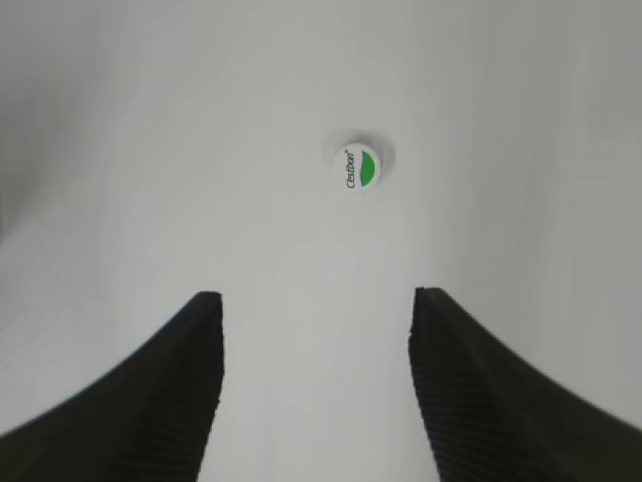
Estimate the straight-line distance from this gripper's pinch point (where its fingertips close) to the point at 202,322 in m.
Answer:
0.032

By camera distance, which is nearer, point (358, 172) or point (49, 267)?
point (358, 172)

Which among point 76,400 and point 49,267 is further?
point 49,267

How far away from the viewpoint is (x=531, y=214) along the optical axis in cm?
30.5

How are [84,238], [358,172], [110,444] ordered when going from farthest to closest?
[84,238] → [358,172] → [110,444]

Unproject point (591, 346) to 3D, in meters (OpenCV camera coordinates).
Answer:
(0.169, 0.078, 0.313)

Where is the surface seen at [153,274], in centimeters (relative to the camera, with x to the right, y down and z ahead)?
(-11.8, 3.6, 34.4)

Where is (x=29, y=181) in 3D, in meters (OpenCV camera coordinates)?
(-0.204, -0.029, 0.345)

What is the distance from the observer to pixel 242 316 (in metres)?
0.340

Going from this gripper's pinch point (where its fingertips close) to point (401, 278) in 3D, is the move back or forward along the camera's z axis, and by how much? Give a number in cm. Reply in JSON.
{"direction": "forward", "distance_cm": 20.1}

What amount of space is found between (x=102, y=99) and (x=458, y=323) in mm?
306

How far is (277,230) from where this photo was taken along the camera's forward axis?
32.8cm

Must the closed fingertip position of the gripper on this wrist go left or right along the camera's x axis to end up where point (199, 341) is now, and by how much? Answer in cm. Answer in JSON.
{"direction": "left", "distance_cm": 2.4}

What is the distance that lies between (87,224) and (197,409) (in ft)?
0.934

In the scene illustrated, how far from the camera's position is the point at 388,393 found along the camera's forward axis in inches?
13.20

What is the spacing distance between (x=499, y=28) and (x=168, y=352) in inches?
10.87

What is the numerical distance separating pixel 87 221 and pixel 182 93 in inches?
4.41

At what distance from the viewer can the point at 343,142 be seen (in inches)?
12.32

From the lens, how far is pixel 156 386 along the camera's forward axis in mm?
78

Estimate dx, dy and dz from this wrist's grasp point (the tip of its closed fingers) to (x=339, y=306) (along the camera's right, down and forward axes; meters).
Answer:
(0.012, 0.031, 0.209)

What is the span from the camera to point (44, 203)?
0.346m

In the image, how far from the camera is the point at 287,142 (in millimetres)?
317

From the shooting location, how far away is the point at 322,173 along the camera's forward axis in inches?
12.50

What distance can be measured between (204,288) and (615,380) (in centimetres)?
27.4

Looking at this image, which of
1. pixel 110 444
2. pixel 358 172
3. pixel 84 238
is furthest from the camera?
pixel 84 238

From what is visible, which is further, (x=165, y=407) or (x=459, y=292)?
(x=459, y=292)

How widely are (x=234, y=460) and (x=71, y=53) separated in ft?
0.990
